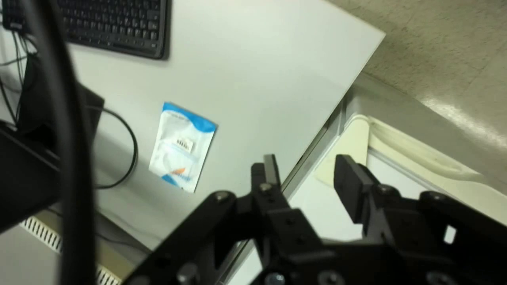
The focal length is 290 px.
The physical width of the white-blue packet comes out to 10.8cm.
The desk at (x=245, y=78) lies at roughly 46.3cm from the camera.
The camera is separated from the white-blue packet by 55.0cm.
